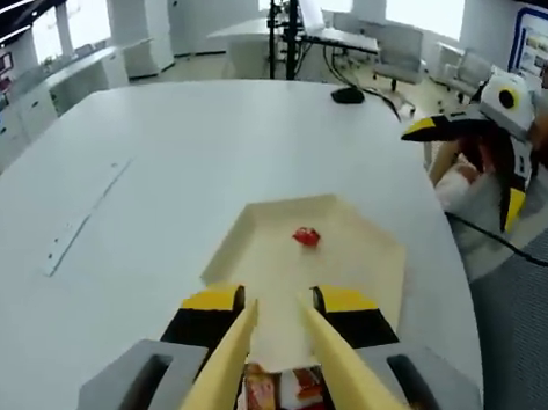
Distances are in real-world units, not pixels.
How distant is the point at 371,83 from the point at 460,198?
3.03 meters

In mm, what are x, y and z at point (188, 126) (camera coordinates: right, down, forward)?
(-193, -172, 506)

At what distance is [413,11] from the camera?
2.81m

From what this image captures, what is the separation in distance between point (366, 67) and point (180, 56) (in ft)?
11.68

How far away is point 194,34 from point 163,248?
16.019 feet

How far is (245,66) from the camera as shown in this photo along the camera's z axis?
1.91 m

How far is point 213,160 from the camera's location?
1.366 ft

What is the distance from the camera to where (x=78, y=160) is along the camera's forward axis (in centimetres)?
43.4

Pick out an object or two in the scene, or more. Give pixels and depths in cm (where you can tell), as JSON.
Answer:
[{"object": "grey mesh chair", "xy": [545, 306]}, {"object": "tray", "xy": [371, 260], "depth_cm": 27.0}]

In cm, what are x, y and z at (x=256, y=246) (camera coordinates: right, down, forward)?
(-2.1, 4.9, 29.0)

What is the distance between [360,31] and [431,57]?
1.50m

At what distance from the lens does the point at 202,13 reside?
131.61 inches

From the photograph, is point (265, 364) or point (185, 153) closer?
point (265, 364)

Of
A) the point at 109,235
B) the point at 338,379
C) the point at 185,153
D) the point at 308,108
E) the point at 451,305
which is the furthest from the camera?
the point at 308,108

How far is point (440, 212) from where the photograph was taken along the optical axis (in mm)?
322

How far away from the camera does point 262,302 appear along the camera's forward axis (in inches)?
9.47

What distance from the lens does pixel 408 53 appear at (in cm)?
200.8

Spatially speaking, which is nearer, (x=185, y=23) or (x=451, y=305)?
(x=451, y=305)
